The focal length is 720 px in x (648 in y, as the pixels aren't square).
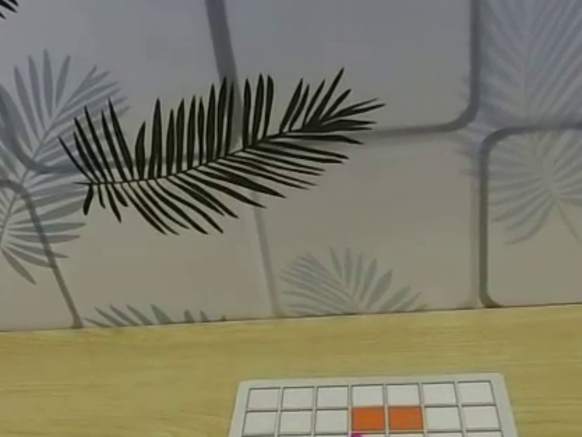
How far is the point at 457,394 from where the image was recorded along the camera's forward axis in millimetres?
572

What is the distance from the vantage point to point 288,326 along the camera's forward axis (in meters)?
0.69

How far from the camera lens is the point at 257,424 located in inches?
22.35

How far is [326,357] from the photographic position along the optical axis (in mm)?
637

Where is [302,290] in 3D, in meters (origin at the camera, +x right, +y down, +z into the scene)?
(0.011, 0.077, 0.685)

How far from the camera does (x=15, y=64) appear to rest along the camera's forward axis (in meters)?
0.59

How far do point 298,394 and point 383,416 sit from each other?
0.250 ft

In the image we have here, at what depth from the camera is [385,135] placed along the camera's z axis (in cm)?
61.0

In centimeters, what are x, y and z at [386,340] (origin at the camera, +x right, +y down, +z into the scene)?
(8.7, 12.3, 64.7)

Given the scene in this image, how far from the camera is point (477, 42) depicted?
569 mm

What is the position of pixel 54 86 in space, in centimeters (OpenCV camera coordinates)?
(-19.2, -11.7, 59.9)

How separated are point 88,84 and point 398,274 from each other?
0.33 metres

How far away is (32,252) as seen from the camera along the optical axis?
679mm

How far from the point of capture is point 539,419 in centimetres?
53.8
